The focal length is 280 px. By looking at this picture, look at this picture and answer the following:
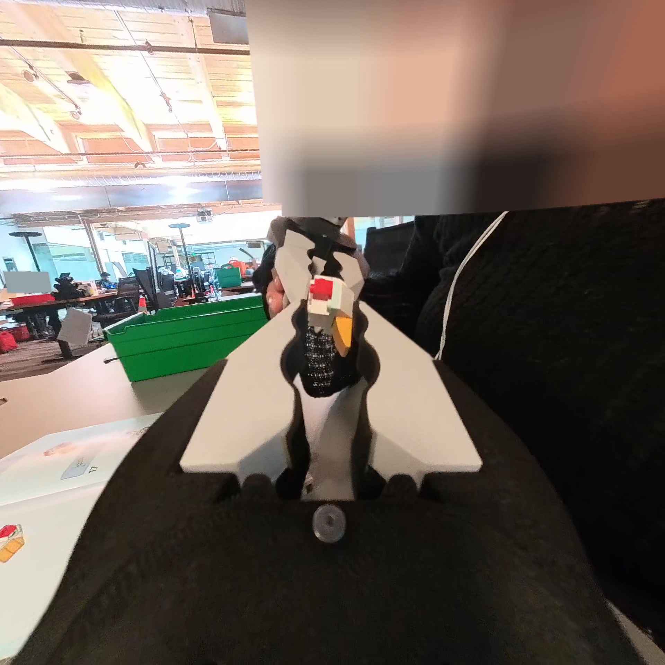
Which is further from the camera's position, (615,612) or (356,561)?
(615,612)

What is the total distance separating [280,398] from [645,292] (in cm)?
17.6

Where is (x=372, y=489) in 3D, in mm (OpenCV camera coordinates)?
(29, 115, 204)

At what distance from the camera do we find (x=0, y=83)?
3412 millimetres

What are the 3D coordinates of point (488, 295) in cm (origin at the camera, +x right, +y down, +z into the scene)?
(11.8, -2.8, 21.1)

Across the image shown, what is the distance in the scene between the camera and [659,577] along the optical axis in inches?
4.90

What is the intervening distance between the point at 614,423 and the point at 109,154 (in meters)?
6.378

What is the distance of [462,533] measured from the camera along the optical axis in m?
0.049

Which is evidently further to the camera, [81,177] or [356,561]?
[81,177]

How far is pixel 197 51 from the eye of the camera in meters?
2.605

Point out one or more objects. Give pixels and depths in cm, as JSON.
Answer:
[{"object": "black sweater", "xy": [539, 360], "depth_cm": 16.7}, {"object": "small lego model", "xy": [325, 300], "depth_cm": 14.1}, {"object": "green bin", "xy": [187, 334], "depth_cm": 50.0}, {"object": "grey table", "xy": [72, 396], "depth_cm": 46.8}, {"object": "instruction booklet", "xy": [54, 468], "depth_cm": 26.7}]

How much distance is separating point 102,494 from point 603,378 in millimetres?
201

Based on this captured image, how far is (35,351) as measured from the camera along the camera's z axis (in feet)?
14.060

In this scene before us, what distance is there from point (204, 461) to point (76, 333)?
4781 mm

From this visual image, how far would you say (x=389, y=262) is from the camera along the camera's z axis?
109.1cm

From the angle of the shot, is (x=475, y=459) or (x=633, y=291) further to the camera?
(x=633, y=291)

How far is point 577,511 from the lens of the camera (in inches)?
5.80

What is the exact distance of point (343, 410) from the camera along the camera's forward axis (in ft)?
1.085
